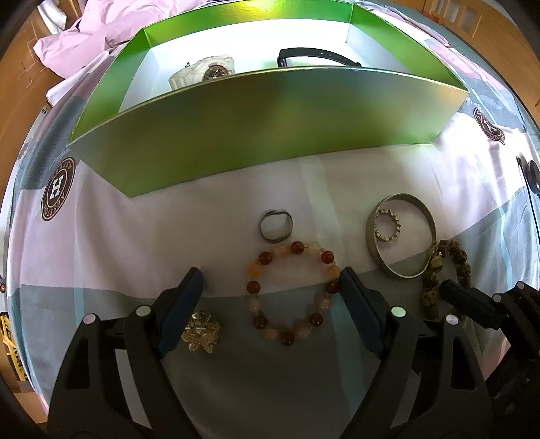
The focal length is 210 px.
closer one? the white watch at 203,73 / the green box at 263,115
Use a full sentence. Weighing the white watch at 203,73 against the green box at 263,115 for camera distance, the nearer is the green box.
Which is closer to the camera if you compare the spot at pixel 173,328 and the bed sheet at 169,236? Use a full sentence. Comparing how far the spot at pixel 173,328 and the bed sheet at 169,236 are from the camera, the nearer is the spot at pixel 173,328.
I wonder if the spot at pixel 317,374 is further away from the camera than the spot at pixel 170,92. yes
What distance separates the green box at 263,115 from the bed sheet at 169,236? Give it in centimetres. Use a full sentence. The actual distance between the green box at 263,115 and the bed sheet at 169,236 is close to 9.3 cm.
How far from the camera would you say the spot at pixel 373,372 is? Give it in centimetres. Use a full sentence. From the lens, the spot at pixel 373,372 is about 8.9 cm away.
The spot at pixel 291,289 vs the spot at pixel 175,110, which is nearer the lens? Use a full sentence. Out of the spot at pixel 291,289 and the spot at pixel 175,110, closest to the camera is the spot at pixel 175,110.
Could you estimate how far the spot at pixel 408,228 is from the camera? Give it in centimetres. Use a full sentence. From where the picture was taken, the spot at pixel 408,228 is about 12.1 cm away.
